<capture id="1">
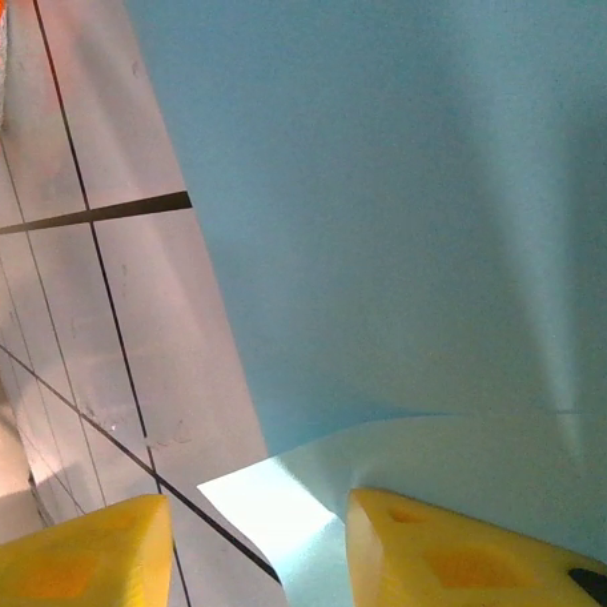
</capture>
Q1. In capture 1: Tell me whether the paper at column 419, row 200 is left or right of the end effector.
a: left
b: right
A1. b

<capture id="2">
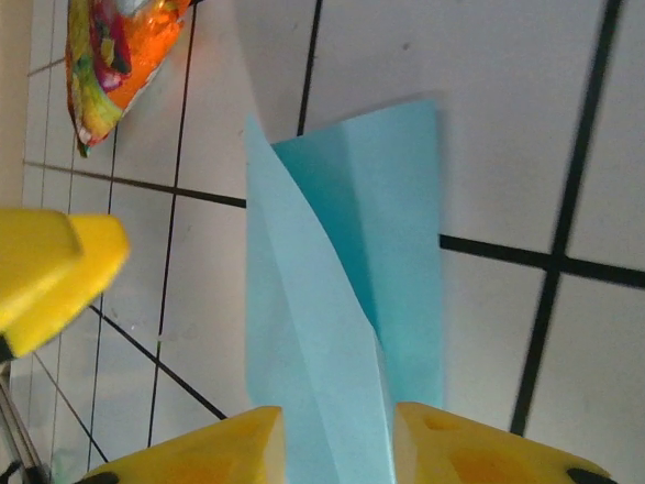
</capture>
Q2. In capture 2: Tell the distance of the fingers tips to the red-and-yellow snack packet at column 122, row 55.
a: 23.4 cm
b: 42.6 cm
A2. a

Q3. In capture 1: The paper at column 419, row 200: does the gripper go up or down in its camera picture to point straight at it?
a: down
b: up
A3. b

